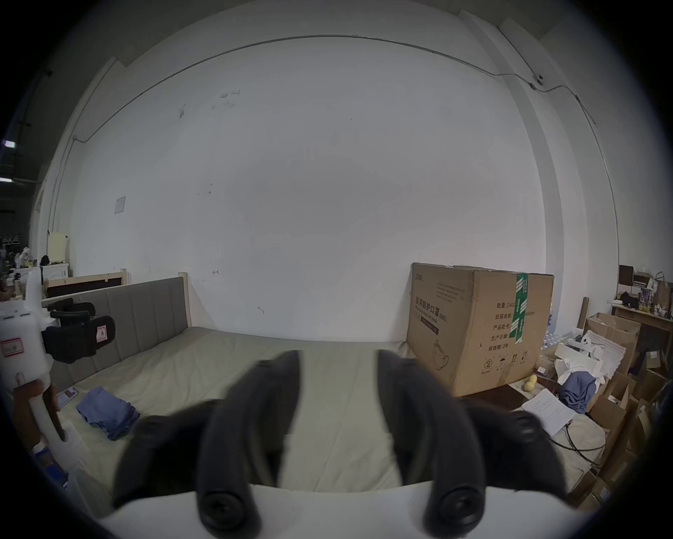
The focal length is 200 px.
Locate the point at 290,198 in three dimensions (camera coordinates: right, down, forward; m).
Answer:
(-0.276, -0.432, 1.137)

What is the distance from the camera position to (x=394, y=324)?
3.892 ft

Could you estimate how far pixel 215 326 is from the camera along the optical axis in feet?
3.90

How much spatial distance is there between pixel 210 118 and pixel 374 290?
1830mm

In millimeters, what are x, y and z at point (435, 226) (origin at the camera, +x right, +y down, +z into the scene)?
(629, -274, 1139)

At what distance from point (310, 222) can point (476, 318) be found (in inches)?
38.09

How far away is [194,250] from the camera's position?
3.803 feet

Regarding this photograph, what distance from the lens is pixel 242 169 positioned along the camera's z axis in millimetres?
1122

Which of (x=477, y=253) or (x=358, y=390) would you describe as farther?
(x=477, y=253)

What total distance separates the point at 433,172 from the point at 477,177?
377mm

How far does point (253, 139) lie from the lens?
110.6 cm

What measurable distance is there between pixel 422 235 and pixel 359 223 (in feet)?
1.32

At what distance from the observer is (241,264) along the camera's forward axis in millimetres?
1166

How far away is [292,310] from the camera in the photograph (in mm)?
1180

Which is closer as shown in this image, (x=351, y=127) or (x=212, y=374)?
(x=212, y=374)

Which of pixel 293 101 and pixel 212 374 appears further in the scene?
pixel 293 101

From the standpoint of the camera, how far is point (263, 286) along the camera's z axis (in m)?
1.17

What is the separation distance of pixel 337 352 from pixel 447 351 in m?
0.56

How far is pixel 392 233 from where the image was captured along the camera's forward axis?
1.15 meters

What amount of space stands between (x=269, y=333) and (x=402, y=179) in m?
1.28

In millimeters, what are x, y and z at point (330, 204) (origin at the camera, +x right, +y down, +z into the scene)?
(-35, -385, 1138)
